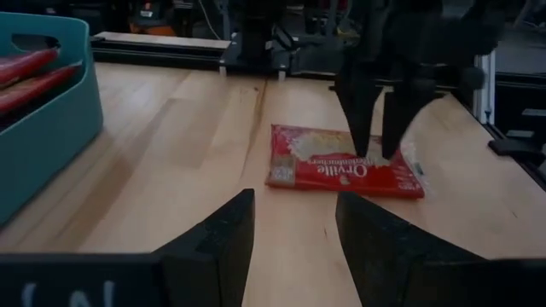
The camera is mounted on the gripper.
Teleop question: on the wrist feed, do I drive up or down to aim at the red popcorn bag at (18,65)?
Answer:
Head up to aim at the red popcorn bag at (18,65).
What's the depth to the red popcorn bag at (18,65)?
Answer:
It's 27.7 centimetres away.
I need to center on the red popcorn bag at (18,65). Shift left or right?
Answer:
Confirmed: left.
